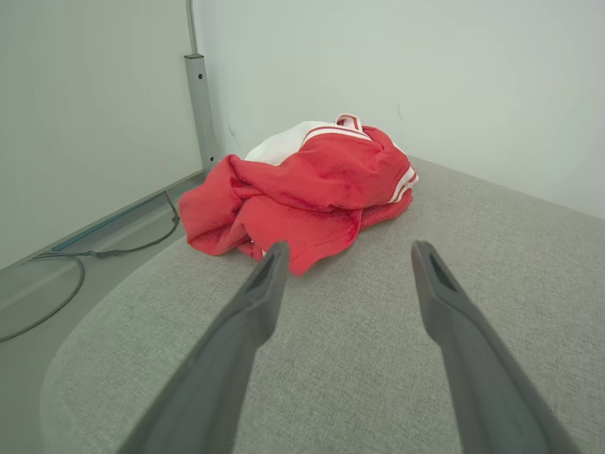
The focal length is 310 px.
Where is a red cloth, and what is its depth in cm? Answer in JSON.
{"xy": [304, 202], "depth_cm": 25.2}
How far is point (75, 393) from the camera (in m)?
0.182
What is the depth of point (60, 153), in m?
0.534
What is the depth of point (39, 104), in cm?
48.3
